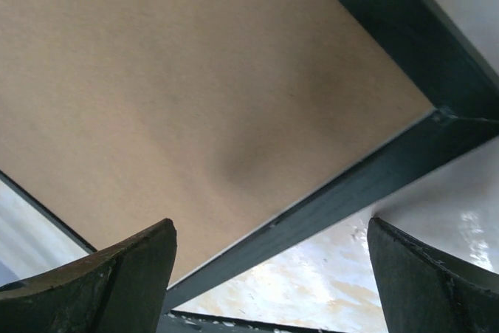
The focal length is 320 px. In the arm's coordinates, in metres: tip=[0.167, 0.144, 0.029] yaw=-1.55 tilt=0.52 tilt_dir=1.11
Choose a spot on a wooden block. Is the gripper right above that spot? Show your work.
Wooden block: at (181, 110)
Going straight down, the gripper lands at: (290, 198)
Offset right in the picture: about -0.058 m
Offset up in the picture: about 0.038 m
Picture right, in the arm's axes = (cos(yaw), sin(yaw)) = (cos(-1.55), sin(-1.55)) = (0.021, -1.000)
Picture up, in the arm's axes = (-sin(yaw), cos(yaw)) = (1.000, 0.021)
Move = offset right * picture right + offset up * picture up = -0.058 * (0.021, -1.000) + 0.038 * (1.000, 0.021) = (0.037, 0.059) m
Target = tip + move = (0.167, 0.144) + (0.037, 0.059) = (0.204, 0.203) m
Distance to move = sqrt(0.037^2 + 0.059^2) = 0.070 m
Lined up (within 0.02 m)? 0.070 >= 0.02, so no
